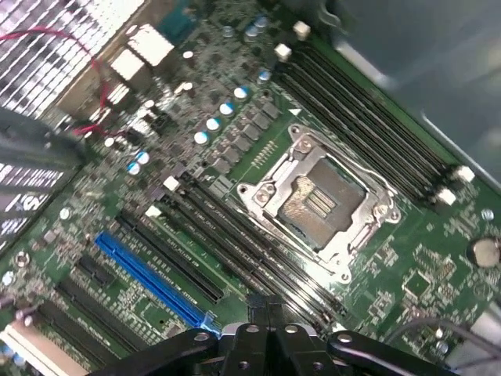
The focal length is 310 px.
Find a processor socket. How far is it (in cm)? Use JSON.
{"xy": [318, 201], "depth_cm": 21.6}
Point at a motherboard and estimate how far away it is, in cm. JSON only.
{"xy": [264, 172], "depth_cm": 21.7}
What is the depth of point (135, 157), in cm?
21.5
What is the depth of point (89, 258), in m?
0.208
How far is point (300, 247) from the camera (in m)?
0.215
